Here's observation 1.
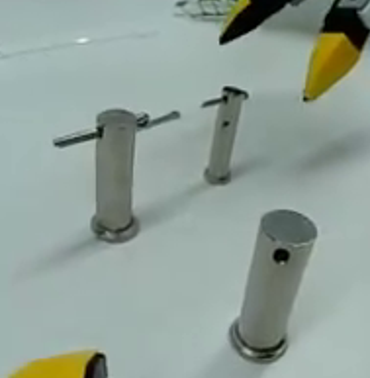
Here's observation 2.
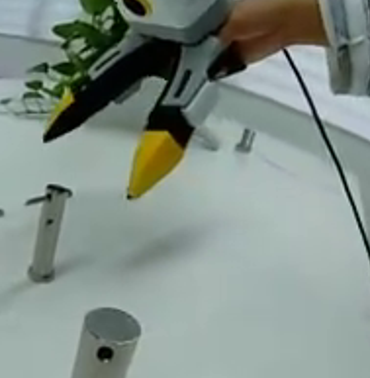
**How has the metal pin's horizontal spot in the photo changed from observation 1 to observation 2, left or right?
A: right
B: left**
B

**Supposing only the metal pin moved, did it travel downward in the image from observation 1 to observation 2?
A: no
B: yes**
B

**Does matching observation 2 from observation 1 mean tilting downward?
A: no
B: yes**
A

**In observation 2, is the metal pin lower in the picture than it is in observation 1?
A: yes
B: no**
A

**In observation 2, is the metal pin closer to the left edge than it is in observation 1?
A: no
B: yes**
B

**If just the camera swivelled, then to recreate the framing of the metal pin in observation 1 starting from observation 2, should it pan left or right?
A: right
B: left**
B

